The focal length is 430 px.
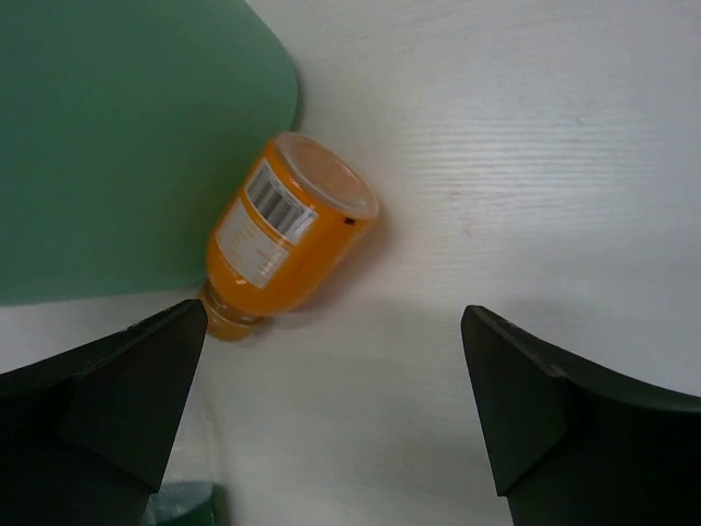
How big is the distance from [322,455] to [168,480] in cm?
9.9

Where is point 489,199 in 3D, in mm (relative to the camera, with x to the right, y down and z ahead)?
(71, -36, 220)

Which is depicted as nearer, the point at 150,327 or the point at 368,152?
the point at 150,327

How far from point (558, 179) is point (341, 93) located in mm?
131

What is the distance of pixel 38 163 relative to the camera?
13.9 centimetres

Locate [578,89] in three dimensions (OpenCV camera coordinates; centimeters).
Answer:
(11.0, -8.7, 20.4)

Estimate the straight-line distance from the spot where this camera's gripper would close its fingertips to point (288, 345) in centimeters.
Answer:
12.4

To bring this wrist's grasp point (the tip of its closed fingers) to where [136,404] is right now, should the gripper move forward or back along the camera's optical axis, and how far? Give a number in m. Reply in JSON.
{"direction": "back", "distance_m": 0.045}

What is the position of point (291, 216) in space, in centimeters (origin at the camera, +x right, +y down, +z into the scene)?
(-2.6, -2.3, 18.7)

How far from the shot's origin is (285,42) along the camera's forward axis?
269 mm

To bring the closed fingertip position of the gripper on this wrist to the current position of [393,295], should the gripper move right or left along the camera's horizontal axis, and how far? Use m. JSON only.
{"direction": "right", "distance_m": 0.030}

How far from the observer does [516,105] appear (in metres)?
0.215

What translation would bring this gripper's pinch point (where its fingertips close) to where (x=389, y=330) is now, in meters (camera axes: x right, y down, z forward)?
(0.028, 0.017, 0.091)

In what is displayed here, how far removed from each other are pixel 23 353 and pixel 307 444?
0.285 m

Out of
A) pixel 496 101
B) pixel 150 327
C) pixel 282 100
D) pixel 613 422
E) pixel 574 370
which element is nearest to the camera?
pixel 613 422

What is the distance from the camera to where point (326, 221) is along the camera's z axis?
18.8 centimetres

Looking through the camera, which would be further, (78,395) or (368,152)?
(368,152)

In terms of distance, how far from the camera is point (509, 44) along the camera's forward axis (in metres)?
0.217

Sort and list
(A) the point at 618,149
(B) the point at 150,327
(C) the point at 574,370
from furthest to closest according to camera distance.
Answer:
(A) the point at 618,149, (B) the point at 150,327, (C) the point at 574,370

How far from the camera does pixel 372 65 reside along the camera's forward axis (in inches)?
9.68

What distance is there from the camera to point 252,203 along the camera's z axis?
0.632 ft

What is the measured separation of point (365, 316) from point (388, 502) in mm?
105

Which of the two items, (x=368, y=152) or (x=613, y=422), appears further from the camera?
(x=368, y=152)

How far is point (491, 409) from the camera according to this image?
120 mm

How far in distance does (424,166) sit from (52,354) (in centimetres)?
34.1

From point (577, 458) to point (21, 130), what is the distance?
0.552 ft

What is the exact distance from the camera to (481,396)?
12.9cm
